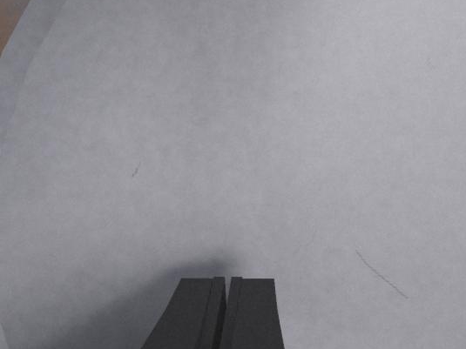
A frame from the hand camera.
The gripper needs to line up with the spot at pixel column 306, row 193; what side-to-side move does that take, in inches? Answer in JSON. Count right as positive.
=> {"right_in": 0.5}
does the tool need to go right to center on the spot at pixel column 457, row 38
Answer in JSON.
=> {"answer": true}
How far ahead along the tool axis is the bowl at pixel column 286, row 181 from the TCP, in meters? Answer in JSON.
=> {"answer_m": 0.013}
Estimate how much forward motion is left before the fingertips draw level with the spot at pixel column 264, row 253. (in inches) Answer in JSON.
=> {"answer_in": 0.5}
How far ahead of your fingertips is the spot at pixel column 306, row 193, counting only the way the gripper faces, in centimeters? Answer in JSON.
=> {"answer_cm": 1.3}
